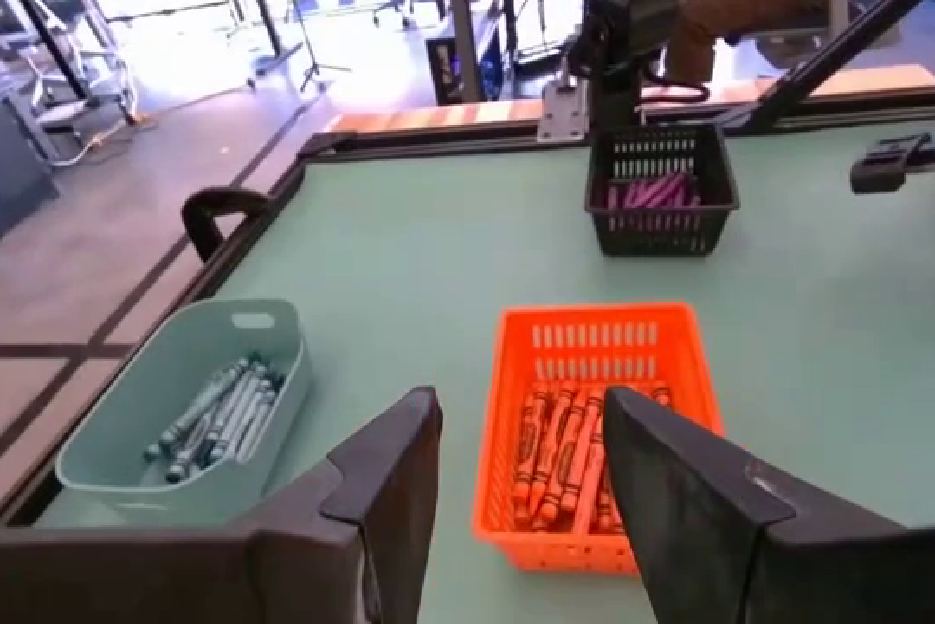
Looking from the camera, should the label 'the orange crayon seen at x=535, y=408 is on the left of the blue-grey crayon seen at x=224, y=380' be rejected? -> Yes.
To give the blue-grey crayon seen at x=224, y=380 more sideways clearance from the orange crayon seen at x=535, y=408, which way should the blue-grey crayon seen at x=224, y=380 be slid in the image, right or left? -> Left.
